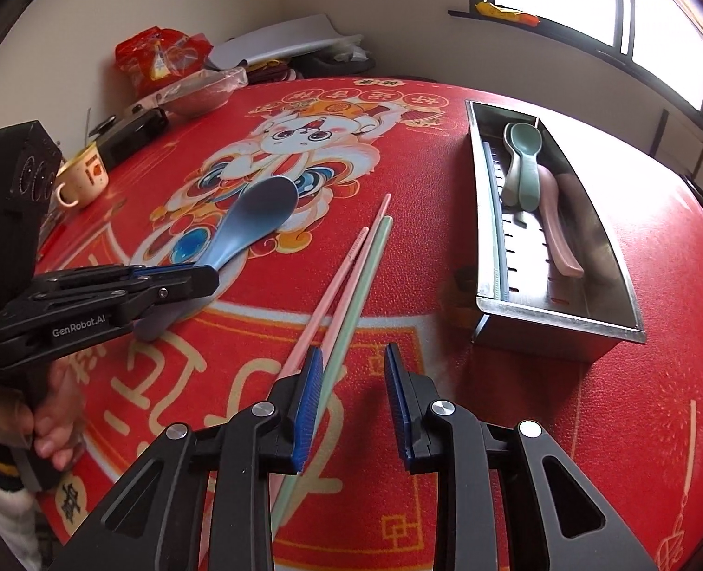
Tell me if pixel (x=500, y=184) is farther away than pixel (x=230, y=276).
Yes.

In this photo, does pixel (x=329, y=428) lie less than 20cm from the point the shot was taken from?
Yes.

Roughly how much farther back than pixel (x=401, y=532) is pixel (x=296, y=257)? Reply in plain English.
The offset in depth of pixel (x=296, y=257) relative to pixel (x=401, y=532) is 9.7cm.

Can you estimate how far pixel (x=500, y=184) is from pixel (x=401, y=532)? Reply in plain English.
As the crow flies, pixel (x=401, y=532) to pixel (x=500, y=184) is 25.5cm.

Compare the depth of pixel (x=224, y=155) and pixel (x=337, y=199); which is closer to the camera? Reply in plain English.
Of the two, pixel (x=224, y=155) and pixel (x=337, y=199), the one nearest the camera is pixel (x=337, y=199).

